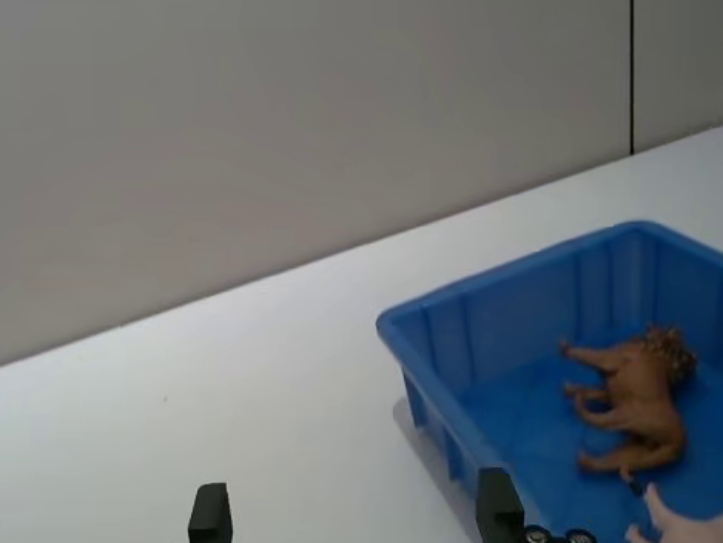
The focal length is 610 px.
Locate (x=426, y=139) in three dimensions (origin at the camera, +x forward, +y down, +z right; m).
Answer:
(0.569, -0.121, 0.059)

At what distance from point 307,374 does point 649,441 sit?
213 mm

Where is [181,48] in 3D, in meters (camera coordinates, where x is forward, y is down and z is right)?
(0.473, -0.175, -0.142)

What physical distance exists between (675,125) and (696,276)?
0.380 metres

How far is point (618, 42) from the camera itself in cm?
59.2

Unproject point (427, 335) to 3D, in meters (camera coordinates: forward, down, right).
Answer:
(0.337, 0.035, 0.036)

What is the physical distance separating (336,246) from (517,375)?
0.260 meters

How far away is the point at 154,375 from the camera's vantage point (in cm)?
44.7

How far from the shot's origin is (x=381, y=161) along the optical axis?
0.564m

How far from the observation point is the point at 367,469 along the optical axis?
329 millimetres

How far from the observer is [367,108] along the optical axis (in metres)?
0.540

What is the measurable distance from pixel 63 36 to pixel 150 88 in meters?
0.071

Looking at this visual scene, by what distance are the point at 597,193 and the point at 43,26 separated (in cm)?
48.7

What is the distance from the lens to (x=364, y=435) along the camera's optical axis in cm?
35.2

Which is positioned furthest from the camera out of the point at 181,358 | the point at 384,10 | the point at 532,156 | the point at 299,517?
the point at 532,156

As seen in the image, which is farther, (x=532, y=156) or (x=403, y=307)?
(x=532, y=156)

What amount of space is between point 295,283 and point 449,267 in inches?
5.29

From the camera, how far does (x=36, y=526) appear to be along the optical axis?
1.079 ft

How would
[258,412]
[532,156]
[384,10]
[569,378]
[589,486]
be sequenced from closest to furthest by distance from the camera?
1. [589,486]
2. [569,378]
3. [258,412]
4. [384,10]
5. [532,156]

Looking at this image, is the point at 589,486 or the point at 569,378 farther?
the point at 569,378

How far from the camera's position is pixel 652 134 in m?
0.644

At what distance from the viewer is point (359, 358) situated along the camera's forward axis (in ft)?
1.375

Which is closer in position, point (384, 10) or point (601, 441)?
point (601, 441)
